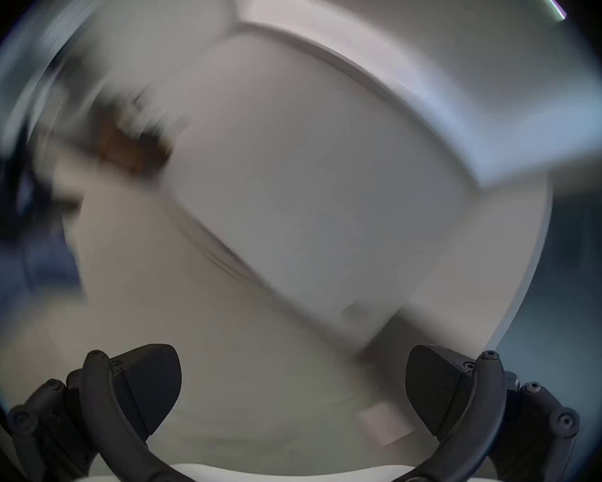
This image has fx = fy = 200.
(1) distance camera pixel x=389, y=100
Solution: ~1.40 m
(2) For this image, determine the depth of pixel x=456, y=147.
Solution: ~1.28 m
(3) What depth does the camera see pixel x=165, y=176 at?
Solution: ~1.48 m
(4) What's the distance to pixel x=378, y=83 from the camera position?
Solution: ~1.33 m
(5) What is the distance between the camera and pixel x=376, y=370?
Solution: ~1.09 m
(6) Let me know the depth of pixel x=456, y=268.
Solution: ~1.19 m
